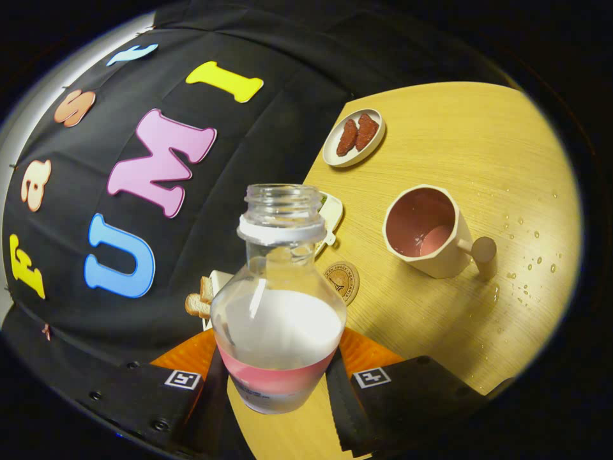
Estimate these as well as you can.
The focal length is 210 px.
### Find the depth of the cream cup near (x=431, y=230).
0.245m

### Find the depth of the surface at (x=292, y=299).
0.078m

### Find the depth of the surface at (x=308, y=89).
0.688m

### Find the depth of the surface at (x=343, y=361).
0.085m

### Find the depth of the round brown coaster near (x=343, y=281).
0.335m

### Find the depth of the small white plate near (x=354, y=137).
0.470m

